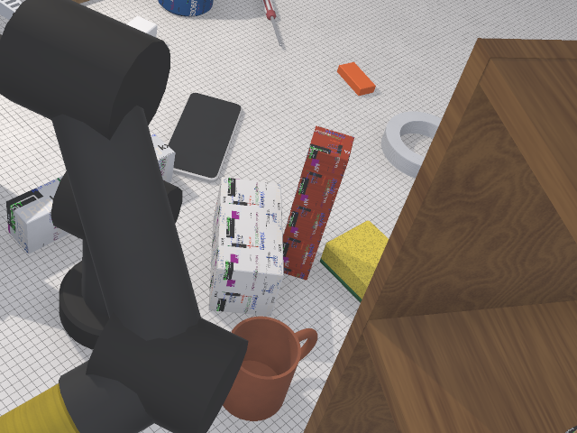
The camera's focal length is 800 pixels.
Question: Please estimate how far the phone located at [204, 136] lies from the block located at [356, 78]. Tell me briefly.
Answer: 10.7in or so.

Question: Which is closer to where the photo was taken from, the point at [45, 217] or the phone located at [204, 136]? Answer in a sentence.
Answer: The point at [45, 217] sits closer.

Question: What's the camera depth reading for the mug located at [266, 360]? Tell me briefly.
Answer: Close to 32.4in.

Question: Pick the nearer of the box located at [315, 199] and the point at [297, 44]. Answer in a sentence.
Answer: I'd say the box located at [315, 199].

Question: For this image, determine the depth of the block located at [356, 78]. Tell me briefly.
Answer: Roughly 46.4in from the viewpoint.

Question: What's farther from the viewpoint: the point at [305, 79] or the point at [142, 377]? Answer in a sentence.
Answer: It's the point at [305, 79].

